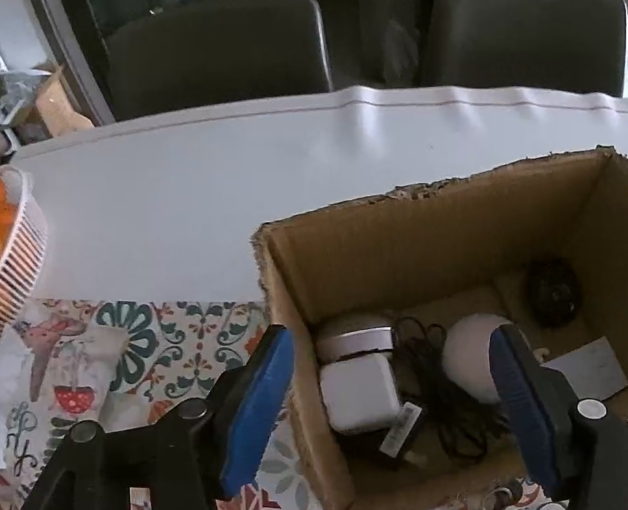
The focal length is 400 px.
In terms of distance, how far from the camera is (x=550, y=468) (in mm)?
61

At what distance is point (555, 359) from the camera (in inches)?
10.12

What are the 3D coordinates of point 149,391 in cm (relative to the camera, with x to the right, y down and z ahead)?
(-15.3, 12.3, 32.6)

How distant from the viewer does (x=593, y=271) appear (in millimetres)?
255

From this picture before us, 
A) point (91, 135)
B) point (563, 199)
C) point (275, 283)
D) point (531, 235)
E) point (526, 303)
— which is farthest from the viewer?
point (91, 135)

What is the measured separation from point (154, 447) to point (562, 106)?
0.568 meters

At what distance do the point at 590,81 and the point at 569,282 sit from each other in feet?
1.733

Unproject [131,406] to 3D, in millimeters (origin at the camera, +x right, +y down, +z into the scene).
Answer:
(-172, 137, 320)

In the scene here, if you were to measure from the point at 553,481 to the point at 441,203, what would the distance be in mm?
168

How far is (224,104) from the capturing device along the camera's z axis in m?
0.528

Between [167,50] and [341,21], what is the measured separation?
73.58 inches

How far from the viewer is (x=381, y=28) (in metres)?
1.410

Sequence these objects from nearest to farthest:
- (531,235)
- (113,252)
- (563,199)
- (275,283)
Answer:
(275,283) < (563,199) < (531,235) < (113,252)

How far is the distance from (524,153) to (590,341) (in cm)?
23.9

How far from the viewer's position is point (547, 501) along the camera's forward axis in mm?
222

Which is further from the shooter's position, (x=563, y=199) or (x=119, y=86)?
(x=119, y=86)

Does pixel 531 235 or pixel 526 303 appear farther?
pixel 526 303

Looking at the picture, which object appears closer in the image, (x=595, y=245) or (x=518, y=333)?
(x=518, y=333)

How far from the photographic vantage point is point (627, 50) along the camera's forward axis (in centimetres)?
49.3

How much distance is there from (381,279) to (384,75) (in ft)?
5.190

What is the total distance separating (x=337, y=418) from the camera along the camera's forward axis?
230mm

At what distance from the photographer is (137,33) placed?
1.682 ft

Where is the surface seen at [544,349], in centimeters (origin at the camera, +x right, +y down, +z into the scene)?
(17.8, 7.8, 27.1)
